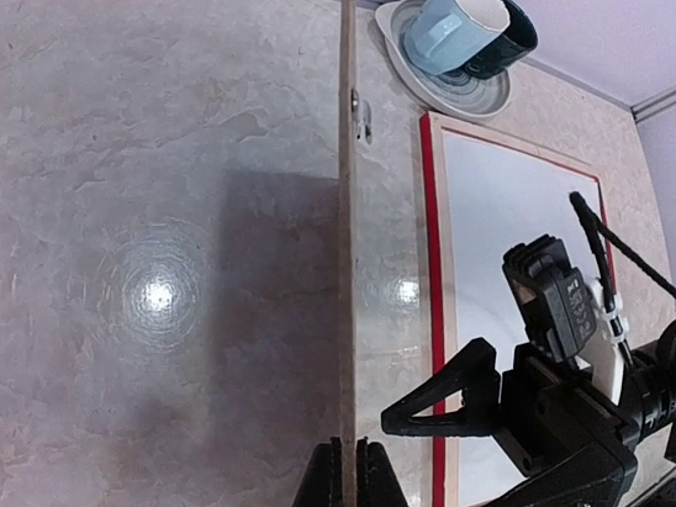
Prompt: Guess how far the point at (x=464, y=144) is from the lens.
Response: around 19.1 inches

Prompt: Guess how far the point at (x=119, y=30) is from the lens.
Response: around 13.7 inches

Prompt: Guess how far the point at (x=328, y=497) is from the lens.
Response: around 2.7 inches

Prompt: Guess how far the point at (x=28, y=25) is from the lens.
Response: around 12.2 inches

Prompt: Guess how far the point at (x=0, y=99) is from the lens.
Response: around 11.4 inches

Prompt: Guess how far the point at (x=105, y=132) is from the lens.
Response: around 12.8 inches

